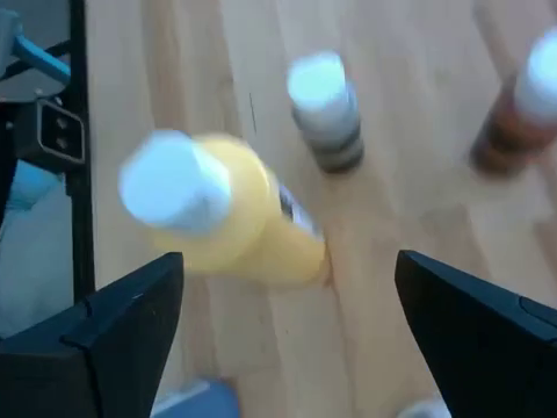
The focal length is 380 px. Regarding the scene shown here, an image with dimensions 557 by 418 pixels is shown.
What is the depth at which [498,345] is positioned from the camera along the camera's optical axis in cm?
7.0

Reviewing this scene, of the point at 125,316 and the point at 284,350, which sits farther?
the point at 284,350

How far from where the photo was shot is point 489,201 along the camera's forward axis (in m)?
0.232

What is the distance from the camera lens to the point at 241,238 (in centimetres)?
12.4

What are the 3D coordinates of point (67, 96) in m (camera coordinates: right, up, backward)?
(-0.199, 0.106, -0.346)

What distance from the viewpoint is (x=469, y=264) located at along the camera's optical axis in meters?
0.228

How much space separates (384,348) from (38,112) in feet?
0.977

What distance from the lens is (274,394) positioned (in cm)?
24.1

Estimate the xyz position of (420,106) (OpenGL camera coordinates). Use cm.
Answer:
(9.6, 6.9, -25.7)

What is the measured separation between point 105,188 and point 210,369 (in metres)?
0.172

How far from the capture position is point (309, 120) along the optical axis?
0.591ft

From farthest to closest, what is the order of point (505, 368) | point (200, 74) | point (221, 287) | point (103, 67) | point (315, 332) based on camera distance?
point (103, 67)
point (200, 74)
point (221, 287)
point (315, 332)
point (505, 368)

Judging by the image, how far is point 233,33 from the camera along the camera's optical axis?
0.312 m

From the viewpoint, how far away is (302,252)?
0.614ft

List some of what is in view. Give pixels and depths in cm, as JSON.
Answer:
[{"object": "large yellow white-capped bottle", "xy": [231, 221], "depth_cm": 12.2}]

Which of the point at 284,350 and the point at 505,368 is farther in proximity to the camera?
the point at 284,350

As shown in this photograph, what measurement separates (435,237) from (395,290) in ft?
0.136

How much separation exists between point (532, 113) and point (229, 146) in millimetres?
127
